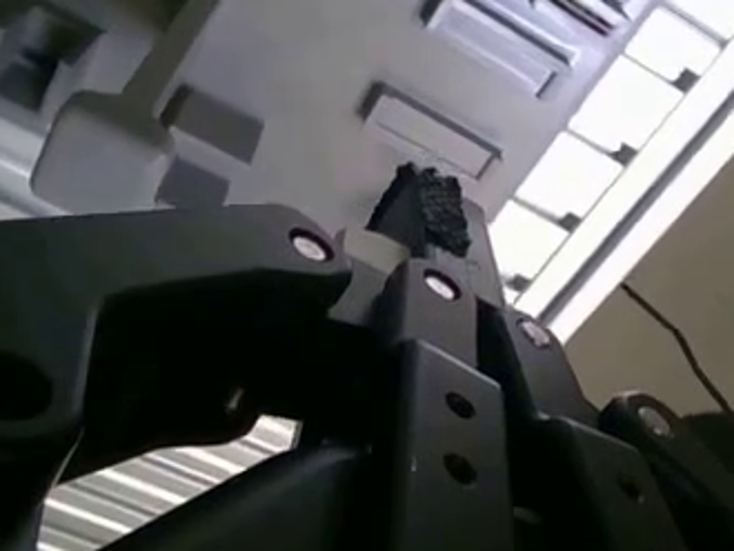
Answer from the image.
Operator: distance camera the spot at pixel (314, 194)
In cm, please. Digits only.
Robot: 38.1
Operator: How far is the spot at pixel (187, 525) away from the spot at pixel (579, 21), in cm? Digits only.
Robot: 29.7
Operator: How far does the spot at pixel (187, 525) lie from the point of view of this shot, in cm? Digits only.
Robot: 7.2
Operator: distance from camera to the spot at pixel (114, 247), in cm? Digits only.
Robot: 9.1
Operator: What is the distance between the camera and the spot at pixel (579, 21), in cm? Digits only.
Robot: 32.8
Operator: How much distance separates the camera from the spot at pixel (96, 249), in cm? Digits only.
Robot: 8.9
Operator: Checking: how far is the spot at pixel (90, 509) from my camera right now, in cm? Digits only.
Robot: 50.8
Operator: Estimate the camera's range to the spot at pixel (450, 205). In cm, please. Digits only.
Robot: 15.2
